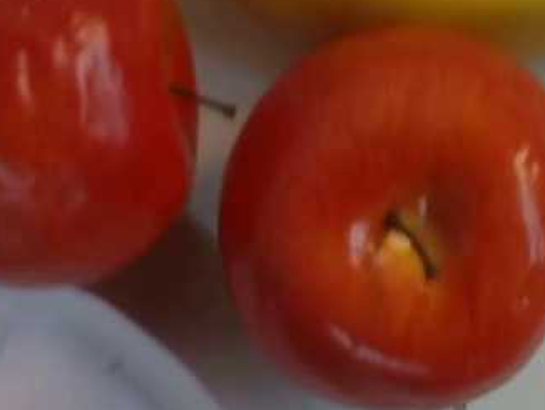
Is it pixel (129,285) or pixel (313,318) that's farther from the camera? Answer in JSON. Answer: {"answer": "pixel (129,285)"}
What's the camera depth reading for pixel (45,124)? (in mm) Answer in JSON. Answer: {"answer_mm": 186}
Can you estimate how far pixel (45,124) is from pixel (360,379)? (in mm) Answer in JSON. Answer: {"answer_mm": 76}
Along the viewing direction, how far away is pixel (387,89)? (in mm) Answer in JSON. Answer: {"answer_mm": 196}
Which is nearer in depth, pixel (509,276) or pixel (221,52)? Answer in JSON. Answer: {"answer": "pixel (509,276)"}
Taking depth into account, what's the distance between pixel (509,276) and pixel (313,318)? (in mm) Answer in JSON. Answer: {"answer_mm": 39}
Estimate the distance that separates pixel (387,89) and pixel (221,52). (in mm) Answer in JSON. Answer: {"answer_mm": 79}
